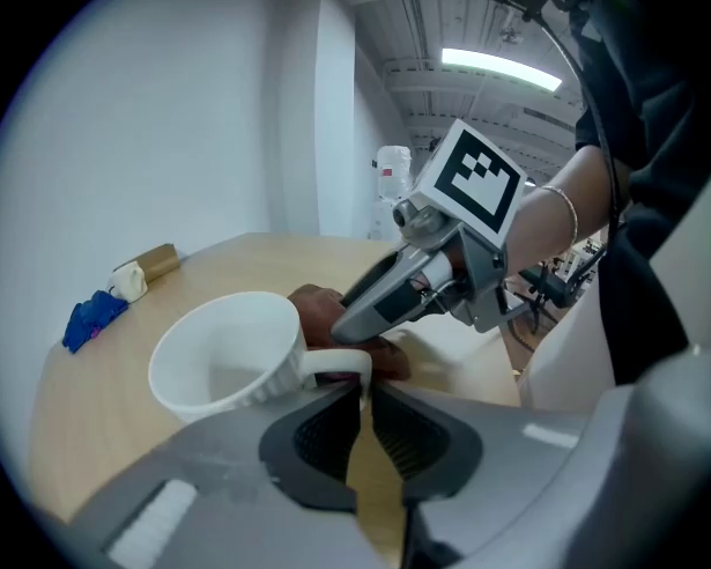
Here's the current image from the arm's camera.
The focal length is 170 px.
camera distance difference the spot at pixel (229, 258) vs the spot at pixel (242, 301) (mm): 367
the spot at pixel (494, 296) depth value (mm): 121
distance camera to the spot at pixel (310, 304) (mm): 158
